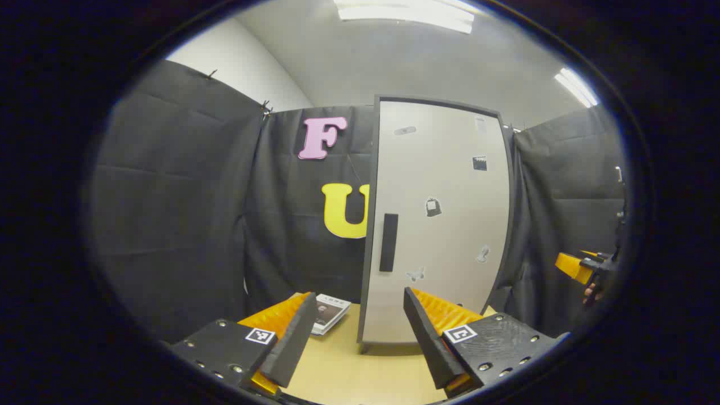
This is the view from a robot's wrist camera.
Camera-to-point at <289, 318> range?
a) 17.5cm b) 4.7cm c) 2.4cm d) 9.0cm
d)

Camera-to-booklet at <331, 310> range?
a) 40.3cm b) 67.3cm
b)

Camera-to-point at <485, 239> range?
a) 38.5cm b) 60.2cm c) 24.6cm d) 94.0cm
a)

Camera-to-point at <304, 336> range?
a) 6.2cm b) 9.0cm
b)

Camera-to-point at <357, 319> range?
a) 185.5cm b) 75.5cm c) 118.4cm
b)

